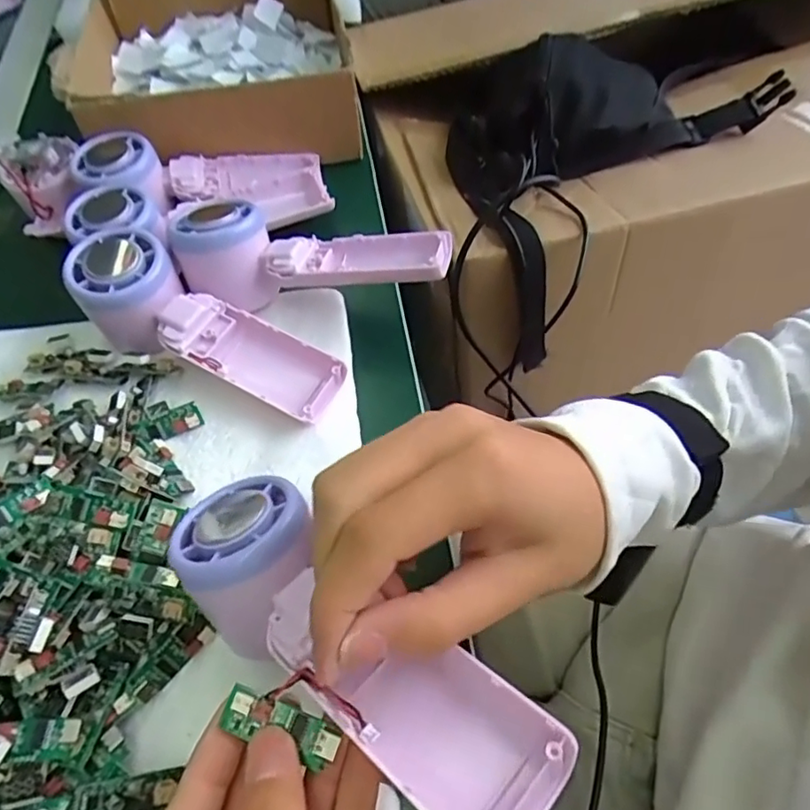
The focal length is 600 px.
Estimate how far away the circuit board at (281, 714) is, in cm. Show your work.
Endpoints: (225, 702), (336, 753)
Actual size ≈ 4.1 cm
Apparent size = √((336 - 225)² + (753 - 702)²) = 122 px
Depth = focal length · actual size / apparent size = 600 · 4.1 / 122 = 20.2 cm
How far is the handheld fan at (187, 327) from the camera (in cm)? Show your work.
Endpoints: (71, 250), (321, 416)
Actual size ≈ 17.4 cm
Apparent size = √((321 - 71)² + (416 - 250)²) = 300 px
Depth = focal length · actual size / apparent size = 600 · 17.4 / 300 = 34.8 cm
